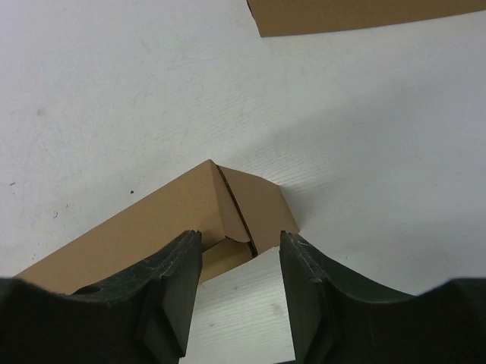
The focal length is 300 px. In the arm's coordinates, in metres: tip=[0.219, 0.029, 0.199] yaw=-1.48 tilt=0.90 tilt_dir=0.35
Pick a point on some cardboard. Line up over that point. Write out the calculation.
Cardboard: at (240, 211)
Where the gripper would land: (292, 196)
Gap right in the image: about -0.008 m
Gap up in the image: about 0.000 m
Image right, in the arm's axes = (cos(yaw), sin(yaw)) = (cos(-1.48), sin(-1.48)) = (0.091, -0.996)
Image up, in the arm's axes = (-sin(yaw), cos(yaw)) = (0.996, 0.091)
Move = gap right * image right + gap up * image up = -0.008 * (0.091, -0.996) + 0.000 * (0.996, 0.091) = (-0.001, 0.008) m
Target = tip + move = (0.219, 0.029) + (-0.001, 0.008) = (0.218, 0.037) m
Distance to move = sqrt((-0.001)^2 + 0.008^2) = 0.008 m
Lined up to begin with (within 0.02 m)? 0.008 < 0.02, so yes
